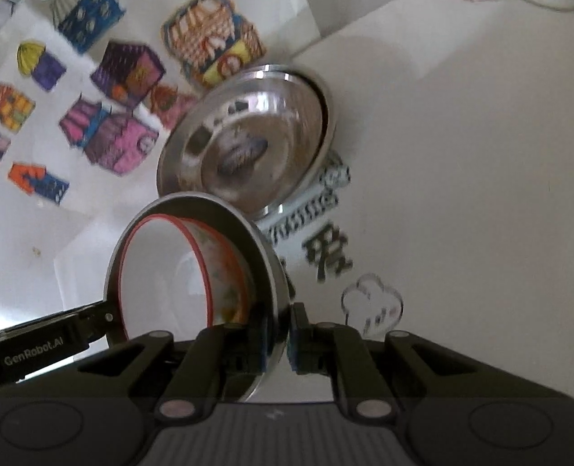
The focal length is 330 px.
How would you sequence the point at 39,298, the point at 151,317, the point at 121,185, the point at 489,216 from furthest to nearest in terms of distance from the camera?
1. the point at 39,298
2. the point at 121,185
3. the point at 489,216
4. the point at 151,317

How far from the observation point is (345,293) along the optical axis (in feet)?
0.73

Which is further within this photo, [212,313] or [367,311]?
[367,311]

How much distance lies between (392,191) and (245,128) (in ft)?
0.48

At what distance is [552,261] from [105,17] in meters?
0.38

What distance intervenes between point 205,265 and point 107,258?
26.9 cm

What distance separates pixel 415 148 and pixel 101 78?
277mm

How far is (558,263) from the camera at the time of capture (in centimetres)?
16.2

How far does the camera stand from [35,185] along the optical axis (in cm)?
29.7

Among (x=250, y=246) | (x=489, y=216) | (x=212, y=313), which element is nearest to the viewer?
(x=212, y=313)

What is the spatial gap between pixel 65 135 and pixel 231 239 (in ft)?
0.84

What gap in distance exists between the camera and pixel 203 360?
2.95 inches

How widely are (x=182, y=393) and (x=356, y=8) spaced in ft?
1.22

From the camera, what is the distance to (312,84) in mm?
255

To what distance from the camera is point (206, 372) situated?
0.226ft

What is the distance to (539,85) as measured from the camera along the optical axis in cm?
19.7

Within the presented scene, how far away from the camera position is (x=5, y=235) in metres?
0.32

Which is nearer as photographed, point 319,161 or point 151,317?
point 151,317

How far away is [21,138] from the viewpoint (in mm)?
246

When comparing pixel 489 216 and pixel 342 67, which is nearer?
pixel 489 216

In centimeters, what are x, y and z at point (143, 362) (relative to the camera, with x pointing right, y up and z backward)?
(-3.4, -3.1, -7.1)

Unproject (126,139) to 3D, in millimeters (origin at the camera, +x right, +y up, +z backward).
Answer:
(-171, 100, -318)

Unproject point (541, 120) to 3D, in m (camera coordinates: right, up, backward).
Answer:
(0.197, 0.085, -0.191)
